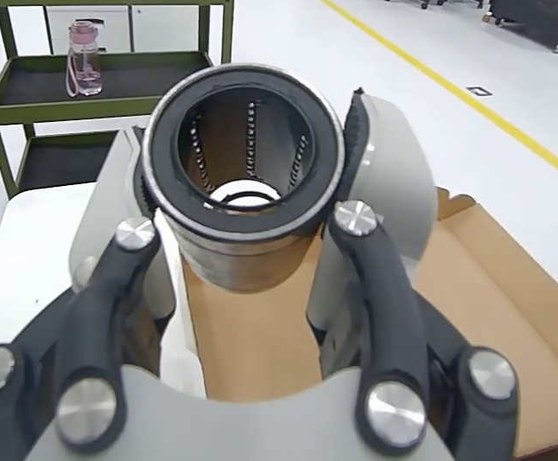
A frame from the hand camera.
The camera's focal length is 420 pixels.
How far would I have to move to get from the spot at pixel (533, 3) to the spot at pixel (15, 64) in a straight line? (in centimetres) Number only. 360.4
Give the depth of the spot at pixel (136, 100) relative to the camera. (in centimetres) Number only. 108.5
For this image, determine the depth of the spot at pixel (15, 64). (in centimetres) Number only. 118.9
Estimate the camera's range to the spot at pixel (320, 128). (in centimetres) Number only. 10.6
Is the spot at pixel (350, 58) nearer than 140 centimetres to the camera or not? No.
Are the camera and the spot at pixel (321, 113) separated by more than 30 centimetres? No.
